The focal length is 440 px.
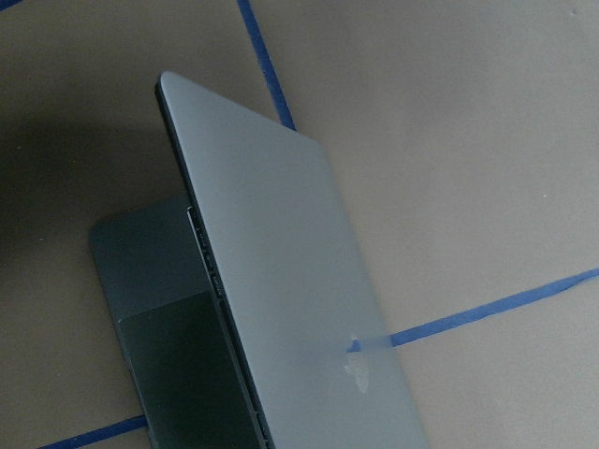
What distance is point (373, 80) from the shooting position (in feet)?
1.17

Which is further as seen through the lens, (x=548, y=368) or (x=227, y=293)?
(x=548, y=368)

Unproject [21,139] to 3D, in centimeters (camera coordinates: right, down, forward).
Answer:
(-25.2, -7.9, 39.2)

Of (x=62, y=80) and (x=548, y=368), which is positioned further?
(x=62, y=80)

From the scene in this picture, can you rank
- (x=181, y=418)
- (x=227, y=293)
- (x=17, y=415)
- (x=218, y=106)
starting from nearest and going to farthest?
(x=227, y=293), (x=218, y=106), (x=181, y=418), (x=17, y=415)

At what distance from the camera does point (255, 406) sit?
14.8 cm

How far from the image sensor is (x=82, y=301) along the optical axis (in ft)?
1.25

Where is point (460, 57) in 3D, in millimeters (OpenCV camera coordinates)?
(129, -136, 348)

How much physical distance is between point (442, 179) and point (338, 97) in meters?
0.11

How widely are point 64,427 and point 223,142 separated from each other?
33.4 centimetres

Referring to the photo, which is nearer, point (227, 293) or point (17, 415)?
point (227, 293)

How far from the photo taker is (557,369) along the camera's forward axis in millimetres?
331

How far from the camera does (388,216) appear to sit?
35.0cm

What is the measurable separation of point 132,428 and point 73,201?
20.3cm

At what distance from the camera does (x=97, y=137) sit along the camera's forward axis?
1.256 ft

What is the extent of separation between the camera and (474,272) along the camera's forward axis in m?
0.34

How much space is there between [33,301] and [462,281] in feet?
1.21

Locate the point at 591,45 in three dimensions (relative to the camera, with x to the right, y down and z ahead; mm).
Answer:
(227, -141, 335)

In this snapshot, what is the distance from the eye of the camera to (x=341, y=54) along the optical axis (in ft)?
1.18

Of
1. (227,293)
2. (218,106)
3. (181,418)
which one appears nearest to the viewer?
(227,293)

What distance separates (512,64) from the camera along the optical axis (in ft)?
1.12

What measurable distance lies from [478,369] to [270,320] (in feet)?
0.77

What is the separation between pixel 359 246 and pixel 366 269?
19 millimetres
